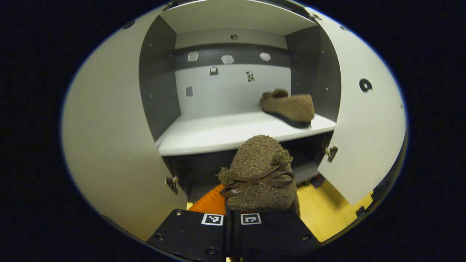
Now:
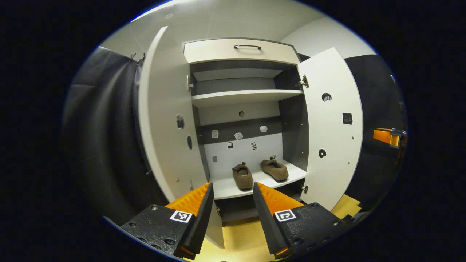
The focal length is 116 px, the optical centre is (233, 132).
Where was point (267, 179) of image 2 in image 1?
[271, 122]
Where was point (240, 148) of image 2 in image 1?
[228, 77]
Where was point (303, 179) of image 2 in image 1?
[331, 133]
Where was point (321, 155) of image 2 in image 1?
[364, 88]
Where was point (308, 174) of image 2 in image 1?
[340, 123]
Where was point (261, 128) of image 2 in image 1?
[262, 55]
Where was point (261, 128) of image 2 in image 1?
[261, 55]
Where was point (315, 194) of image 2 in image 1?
[346, 164]
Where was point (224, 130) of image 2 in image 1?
[207, 52]
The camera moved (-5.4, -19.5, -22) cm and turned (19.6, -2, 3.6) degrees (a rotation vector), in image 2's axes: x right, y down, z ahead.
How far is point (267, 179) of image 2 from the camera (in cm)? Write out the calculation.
Match in image 1: (271, 122)
Lens distortion: too large to triangulate
Estimated depth ≈ 50.6 cm
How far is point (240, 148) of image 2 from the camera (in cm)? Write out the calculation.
Match in image 1: (228, 77)
Lens distortion: too large to triangulate
Estimated depth ≈ 68.2 cm
